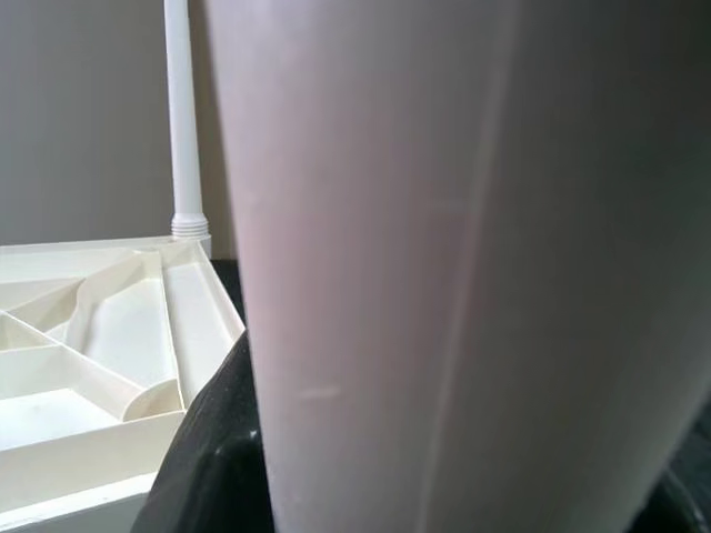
1. the camera and point [600, 396] less than 30mm apart? Answer yes or no.
no
2. depth of point [553, 312]
I need it in millimetres. Number only.
57
3. How far is point [337, 389] from me, looking through this camera? I need it in millimetres. Number only.
62
4. At what distance from the camera does point [460, 421] appear? I need it in millimetres. Number only.
63
5. Can you tell how far point [331, 424] is from the camera? I need it in millimetres. Number only.
65
6. camera to point [284, 101] distance pls
I need it in millimetres. Number only.
48
7. Depth to point [509, 376], please. I need it in millimetres. Number only.
60
